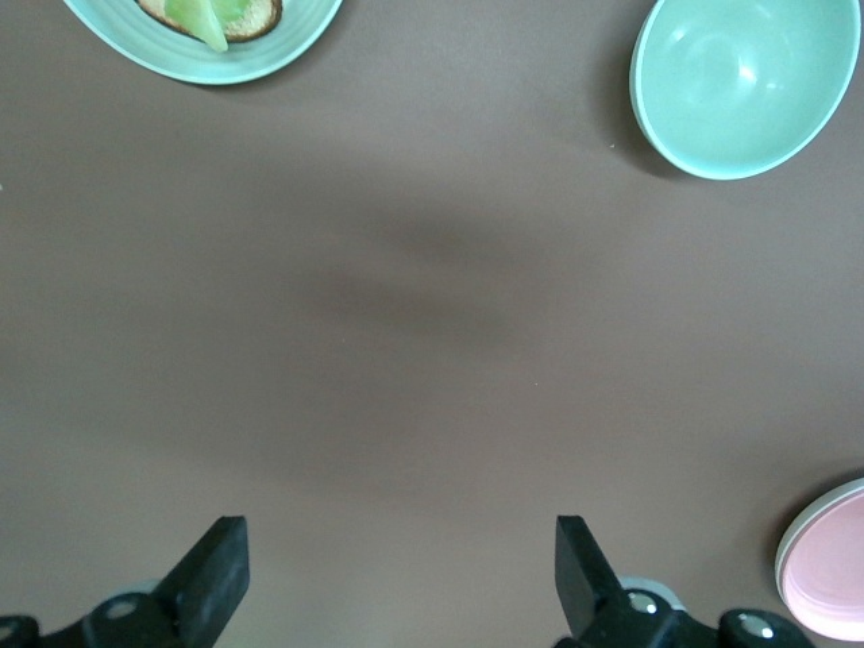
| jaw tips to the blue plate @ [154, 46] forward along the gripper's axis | 19.9 cm |
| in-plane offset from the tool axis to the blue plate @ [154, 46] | left: 17.6 cm / up: 23.3 cm |
